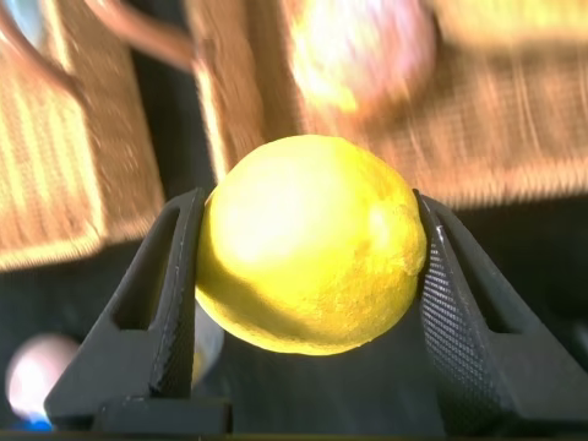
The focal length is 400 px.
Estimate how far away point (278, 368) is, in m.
0.288
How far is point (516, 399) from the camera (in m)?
0.071
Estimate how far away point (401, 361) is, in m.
0.258
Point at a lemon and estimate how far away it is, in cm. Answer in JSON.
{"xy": [314, 240], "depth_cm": 9.8}
